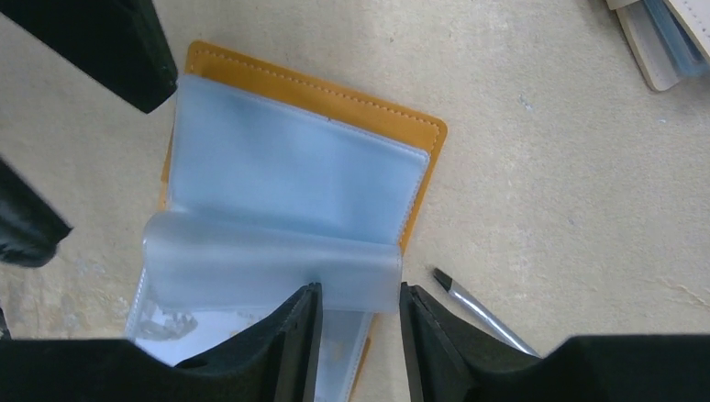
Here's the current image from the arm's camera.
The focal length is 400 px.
The z-distance from the camera to the point at <427, 65> is 16.1 centimetres.
The 3D distance between the point at <145, 328> and the point at <139, 161> comes to 6.9 centimetres.
From where the picture was taken, the point at <338, 222> is about 15.5 centimetres away.
The depth at the point at <685, 141> is 16.3 centimetres.
